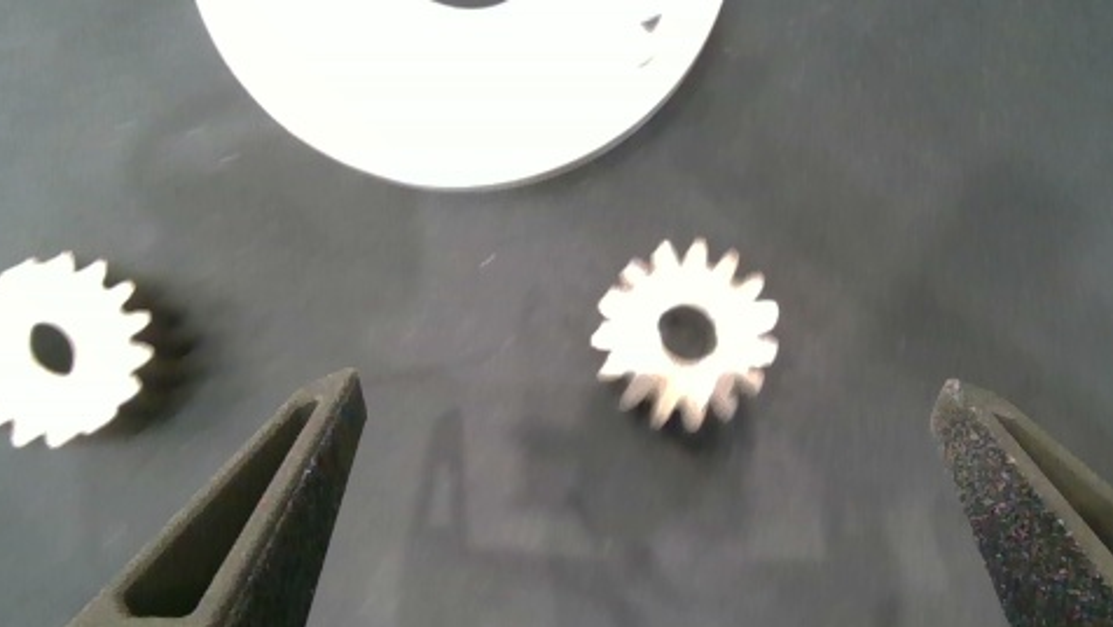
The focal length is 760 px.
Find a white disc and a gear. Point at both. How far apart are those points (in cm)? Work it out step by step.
White disc: pixel (454, 97), depth ≈ 19.1 cm
Gear: pixel (688, 373), depth ≈ 17.9 cm
Gap across the image ≈ 9.1 cm
Depth gap = 19.1 - 17.9 = 1.2 cm
Straight-line distance = sqrt(gap across the image^2 + depth gap^2) = sqrt(9.1^2 + 1.2^2) = 9.2 cm
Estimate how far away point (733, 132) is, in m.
0.20
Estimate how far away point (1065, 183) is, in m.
0.20
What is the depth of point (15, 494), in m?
0.20
